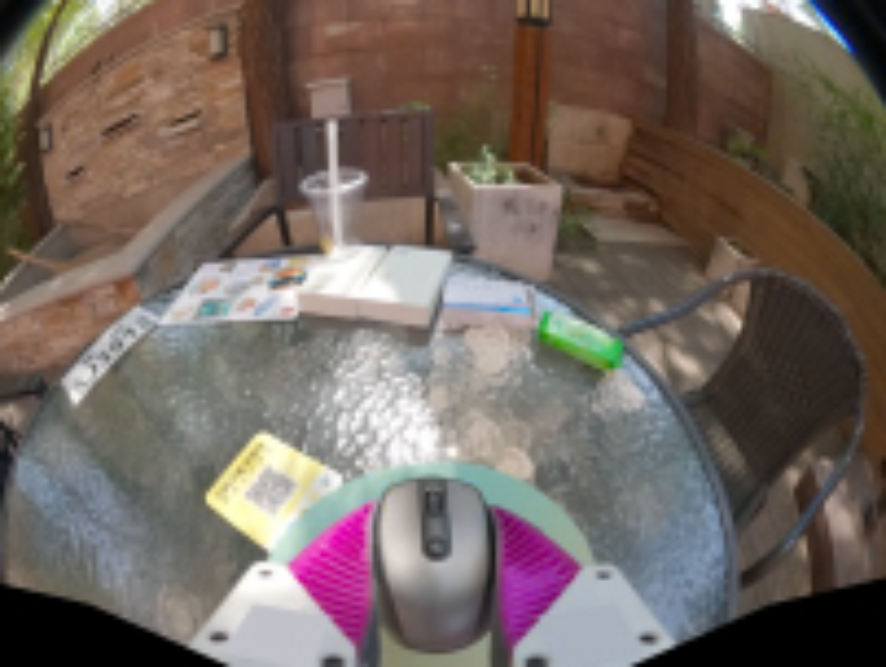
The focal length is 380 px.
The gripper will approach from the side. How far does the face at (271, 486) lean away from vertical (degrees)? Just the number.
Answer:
90
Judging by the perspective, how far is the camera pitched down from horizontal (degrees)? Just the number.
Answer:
40
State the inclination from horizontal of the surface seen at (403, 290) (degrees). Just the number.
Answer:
2
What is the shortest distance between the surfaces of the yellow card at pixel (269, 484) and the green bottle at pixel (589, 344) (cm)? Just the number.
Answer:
23.9
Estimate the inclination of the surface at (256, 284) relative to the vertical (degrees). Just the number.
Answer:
89
